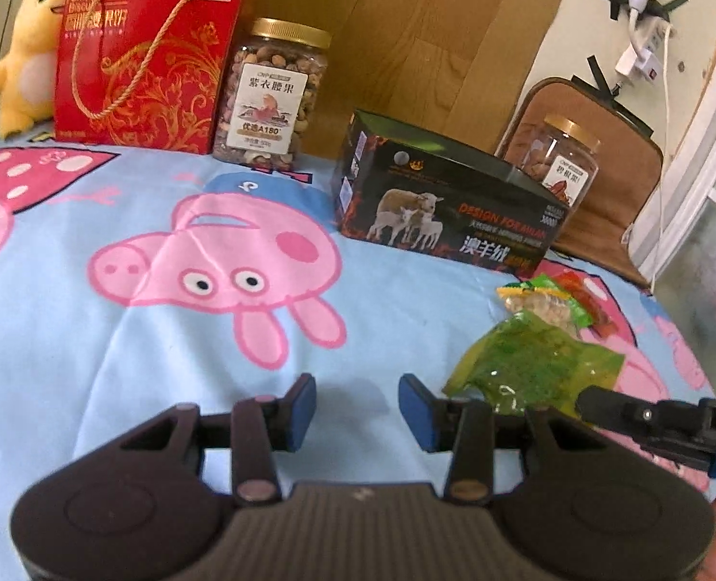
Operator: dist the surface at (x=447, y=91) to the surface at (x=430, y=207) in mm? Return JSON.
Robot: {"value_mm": 274}
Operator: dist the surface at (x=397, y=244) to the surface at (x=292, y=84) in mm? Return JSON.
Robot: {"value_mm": 180}
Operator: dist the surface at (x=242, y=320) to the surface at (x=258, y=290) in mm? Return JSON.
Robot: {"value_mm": 26}
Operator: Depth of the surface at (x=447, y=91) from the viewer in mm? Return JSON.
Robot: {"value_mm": 427}
